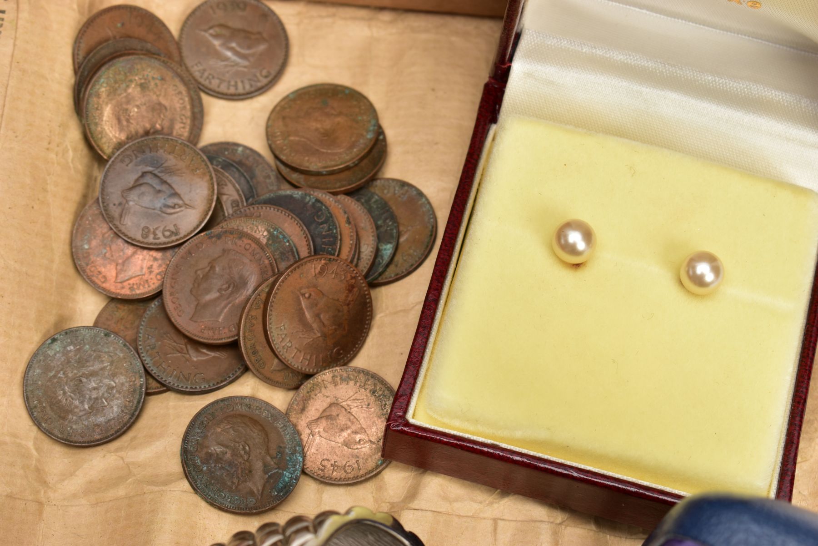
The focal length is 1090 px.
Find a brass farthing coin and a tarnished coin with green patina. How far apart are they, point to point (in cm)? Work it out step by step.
Brass farthing coin: at (241, 455), depth ≈ 17.6 cm
Tarnished coin with green patina: at (84, 386), depth ≈ 18.1 cm
Difference in the image plane ≈ 2.9 cm
Depth difference = 18.1 - 17.6 = 0.5 cm
Straight-line distance = √(difference in the image plane² + depth difference²) = √(2.9² + 0.5²) = 2.9 cm
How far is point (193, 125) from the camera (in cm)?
20.3
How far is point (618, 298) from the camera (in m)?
0.163
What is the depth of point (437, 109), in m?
0.213
